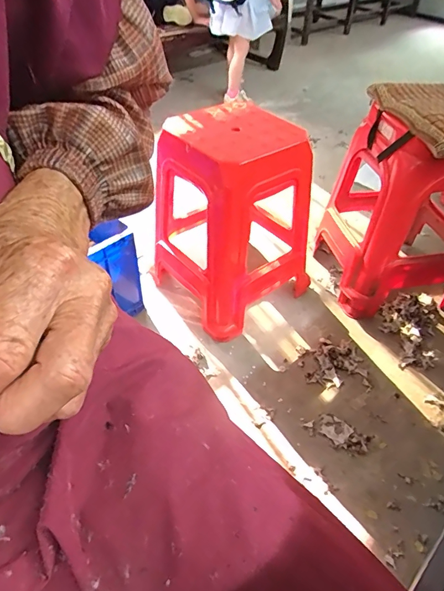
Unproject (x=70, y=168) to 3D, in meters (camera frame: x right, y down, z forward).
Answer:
(-0.094, -0.078, 0.253)

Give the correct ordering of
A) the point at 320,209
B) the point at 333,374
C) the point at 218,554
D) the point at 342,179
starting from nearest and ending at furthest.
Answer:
the point at 218,554 < the point at 333,374 < the point at 342,179 < the point at 320,209

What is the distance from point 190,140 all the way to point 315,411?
720 mm

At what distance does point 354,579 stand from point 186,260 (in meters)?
0.920

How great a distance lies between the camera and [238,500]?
0.236m

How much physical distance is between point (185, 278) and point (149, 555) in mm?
901

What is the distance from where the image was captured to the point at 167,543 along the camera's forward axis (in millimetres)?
231

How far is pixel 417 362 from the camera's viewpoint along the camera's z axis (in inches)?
43.63

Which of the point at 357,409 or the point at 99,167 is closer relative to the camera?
the point at 99,167

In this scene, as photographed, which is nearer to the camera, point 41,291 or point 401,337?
point 41,291

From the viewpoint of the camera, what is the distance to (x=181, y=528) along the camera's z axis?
0.230 meters

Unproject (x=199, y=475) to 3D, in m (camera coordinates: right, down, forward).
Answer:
(-0.014, 0.115, 0.249)

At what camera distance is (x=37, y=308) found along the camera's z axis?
0.506 ft

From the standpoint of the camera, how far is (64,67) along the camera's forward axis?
0.247 m

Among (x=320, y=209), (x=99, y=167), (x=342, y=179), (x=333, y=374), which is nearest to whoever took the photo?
(x=99, y=167)

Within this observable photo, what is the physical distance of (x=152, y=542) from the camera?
235 mm

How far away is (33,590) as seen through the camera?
21.9 centimetres

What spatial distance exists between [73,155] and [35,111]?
30 millimetres

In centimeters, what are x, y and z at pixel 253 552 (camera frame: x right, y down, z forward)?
(1.8, 14.7, 21.9)

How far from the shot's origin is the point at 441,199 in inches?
67.78

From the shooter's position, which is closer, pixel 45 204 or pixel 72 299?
pixel 72 299

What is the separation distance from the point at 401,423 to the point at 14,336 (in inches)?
40.63

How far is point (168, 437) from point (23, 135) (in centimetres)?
21.0
